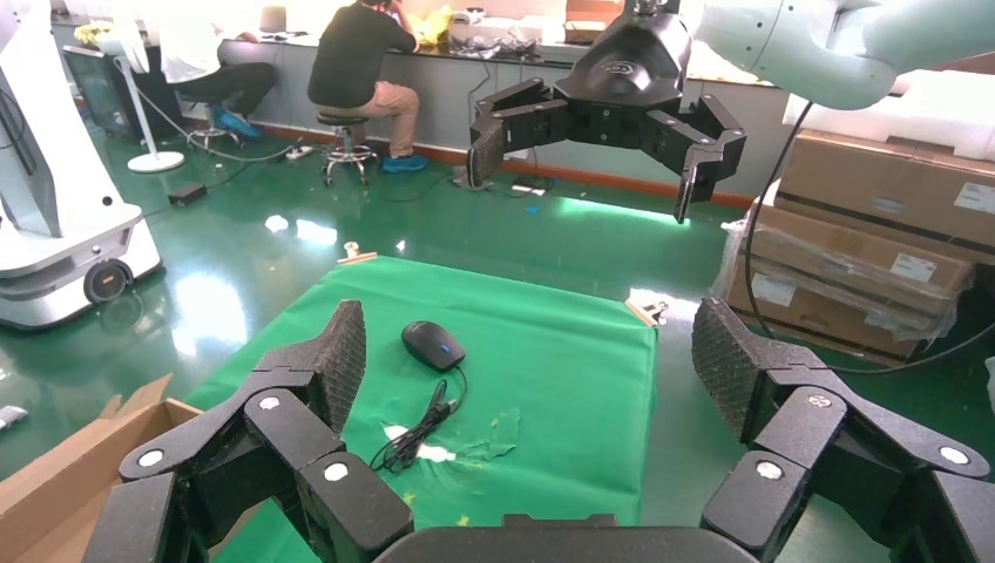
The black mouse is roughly 0.2ft across.
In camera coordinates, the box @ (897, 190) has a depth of 5.5ft.
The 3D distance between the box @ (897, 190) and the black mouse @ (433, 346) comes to 5.7ft.
